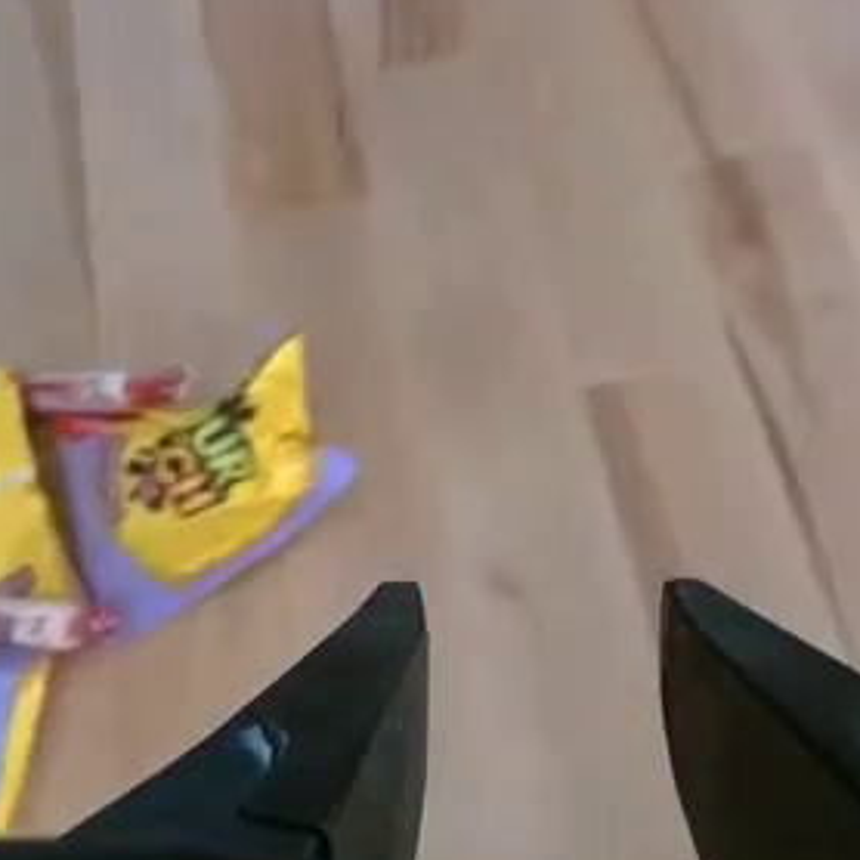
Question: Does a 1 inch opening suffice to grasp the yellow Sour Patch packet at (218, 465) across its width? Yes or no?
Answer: No

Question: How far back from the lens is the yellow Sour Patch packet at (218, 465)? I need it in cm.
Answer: 24.5 centimeters

